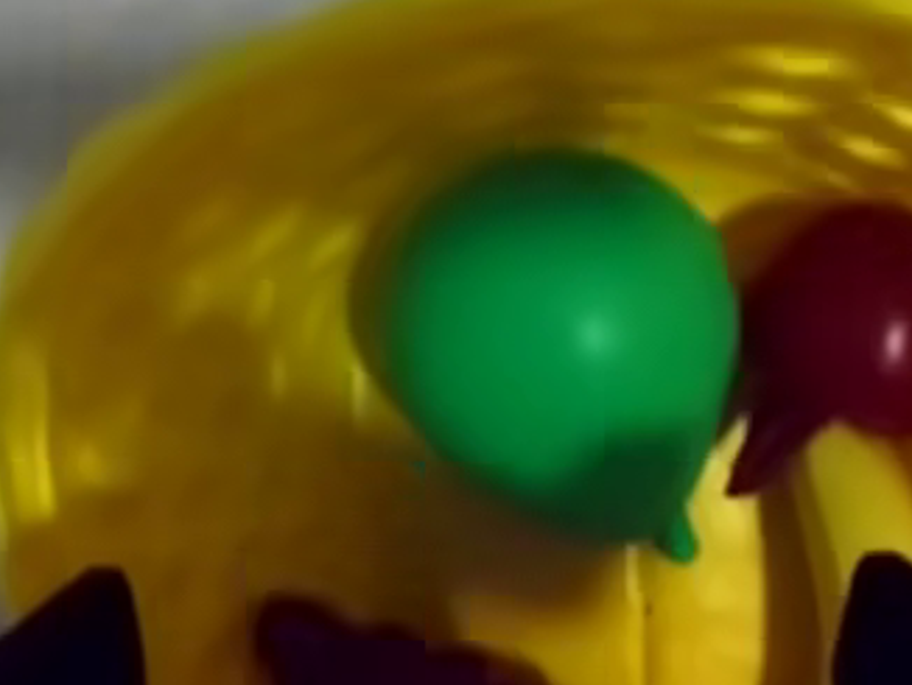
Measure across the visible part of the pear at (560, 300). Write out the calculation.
Actual size ≈ 6.7 cm
Endpoints: (512, 503), (596, 155)
Size in the image = sqrt((596 - 512)^2 + (503 - 155)^2) = 358 px
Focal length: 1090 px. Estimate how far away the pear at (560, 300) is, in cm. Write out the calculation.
Distance = focal length * actual size / size in the image = 1090 * 6.7 / 358 = 20.4 cm
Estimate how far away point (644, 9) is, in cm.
15.6
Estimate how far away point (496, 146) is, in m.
0.202
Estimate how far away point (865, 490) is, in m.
0.226
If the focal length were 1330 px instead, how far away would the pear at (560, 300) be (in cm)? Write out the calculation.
Distance = focal length * actual size / size in the image = 1330 * 6.7 / 358 = 24.9 cm
